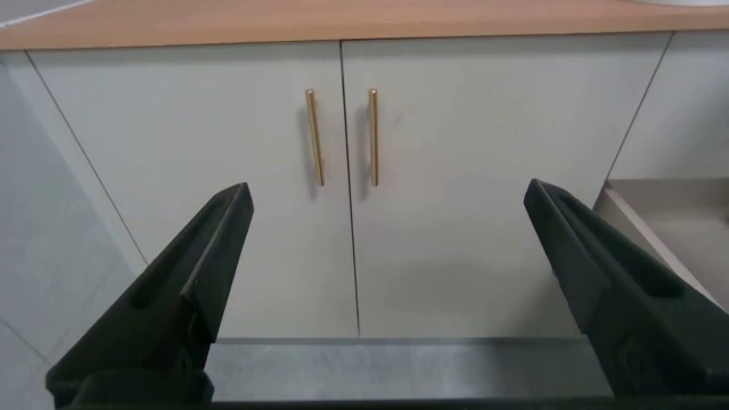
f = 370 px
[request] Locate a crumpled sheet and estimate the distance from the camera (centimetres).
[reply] No crumpled sheet visible
